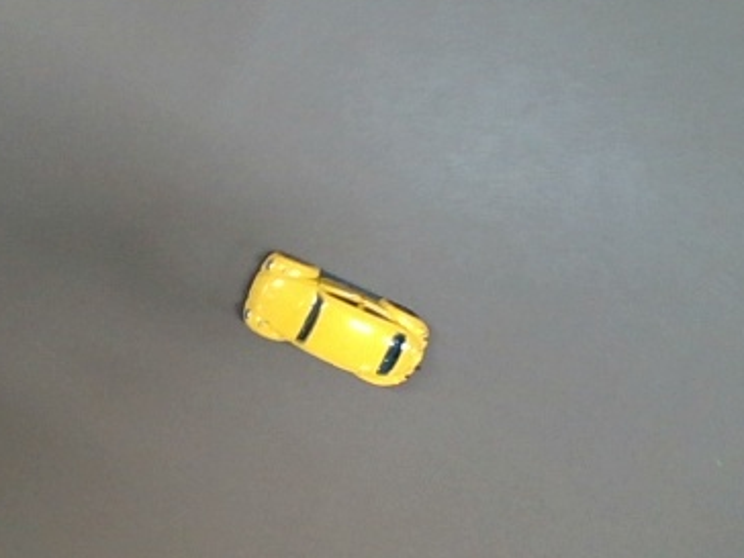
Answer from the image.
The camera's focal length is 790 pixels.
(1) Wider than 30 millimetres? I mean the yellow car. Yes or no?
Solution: Yes
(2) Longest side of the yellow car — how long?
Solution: 101 millimetres
